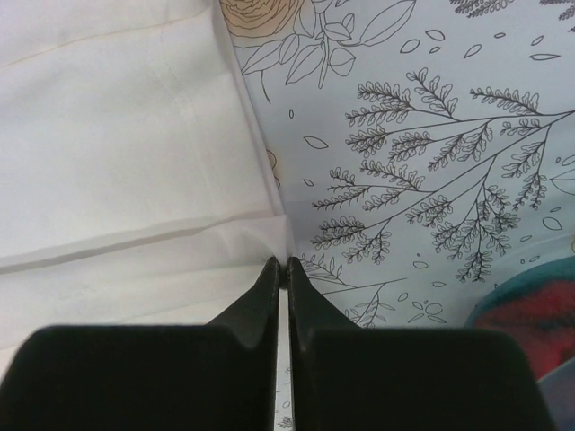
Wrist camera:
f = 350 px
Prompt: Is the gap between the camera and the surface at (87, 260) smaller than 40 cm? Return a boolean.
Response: True

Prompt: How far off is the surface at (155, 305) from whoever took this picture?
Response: About 18.3 cm.

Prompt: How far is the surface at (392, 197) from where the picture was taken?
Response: About 15.0 cm.

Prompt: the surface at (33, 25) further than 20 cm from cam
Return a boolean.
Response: False

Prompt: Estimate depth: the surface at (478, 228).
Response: About 15.3 cm.

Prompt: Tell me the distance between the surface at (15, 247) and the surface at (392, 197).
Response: About 18.5 cm.

